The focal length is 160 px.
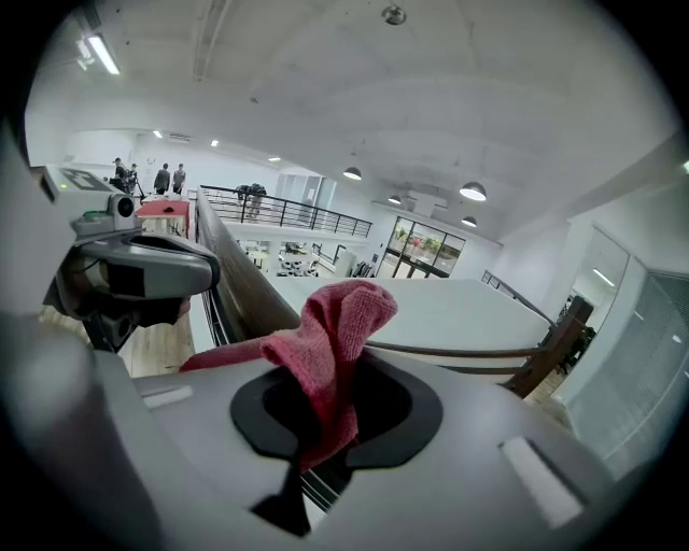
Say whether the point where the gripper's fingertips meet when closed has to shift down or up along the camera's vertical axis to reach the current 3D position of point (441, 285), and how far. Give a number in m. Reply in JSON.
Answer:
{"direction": "down", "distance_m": 0.094}

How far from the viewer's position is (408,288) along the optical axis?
1.416 metres

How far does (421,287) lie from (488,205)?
502.4cm

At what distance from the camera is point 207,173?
16.275ft

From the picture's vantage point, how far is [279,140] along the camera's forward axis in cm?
328.4

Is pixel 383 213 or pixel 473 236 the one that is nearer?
pixel 473 236

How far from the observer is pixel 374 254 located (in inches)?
306.26

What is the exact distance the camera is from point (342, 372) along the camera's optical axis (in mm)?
91

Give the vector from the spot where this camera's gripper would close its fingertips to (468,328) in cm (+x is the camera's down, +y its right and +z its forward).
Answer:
(43.3, 100.1, 95.9)

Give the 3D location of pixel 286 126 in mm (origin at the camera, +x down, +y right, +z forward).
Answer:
(-3467, -1399, 3105)

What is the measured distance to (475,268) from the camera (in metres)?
4.984

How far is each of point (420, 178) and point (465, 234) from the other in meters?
2.610

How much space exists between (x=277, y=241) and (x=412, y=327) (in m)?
4.424

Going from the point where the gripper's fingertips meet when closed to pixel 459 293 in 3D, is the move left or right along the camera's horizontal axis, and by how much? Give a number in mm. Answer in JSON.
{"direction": "right", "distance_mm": 924}

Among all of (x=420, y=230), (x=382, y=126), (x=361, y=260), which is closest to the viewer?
(x=382, y=126)

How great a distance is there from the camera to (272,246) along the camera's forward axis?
15.411ft

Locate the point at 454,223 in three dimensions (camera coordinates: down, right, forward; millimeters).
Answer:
(-1599, 3955, 5049)

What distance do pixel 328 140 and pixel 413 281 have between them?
184.62 inches

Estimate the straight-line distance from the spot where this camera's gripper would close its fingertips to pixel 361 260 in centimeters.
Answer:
814.7

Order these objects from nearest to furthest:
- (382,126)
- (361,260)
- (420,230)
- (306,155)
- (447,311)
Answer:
(447,311), (382,126), (306,155), (420,230), (361,260)

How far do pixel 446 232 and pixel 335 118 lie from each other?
18.273 ft

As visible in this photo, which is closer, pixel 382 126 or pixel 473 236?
pixel 382 126

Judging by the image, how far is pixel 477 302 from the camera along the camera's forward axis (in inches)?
40.77

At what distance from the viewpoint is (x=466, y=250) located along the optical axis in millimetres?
5210

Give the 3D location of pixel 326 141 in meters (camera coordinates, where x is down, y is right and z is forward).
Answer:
(-3.613, -0.496, 3.940)

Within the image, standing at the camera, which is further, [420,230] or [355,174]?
[420,230]

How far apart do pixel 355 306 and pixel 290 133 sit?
15.988 ft
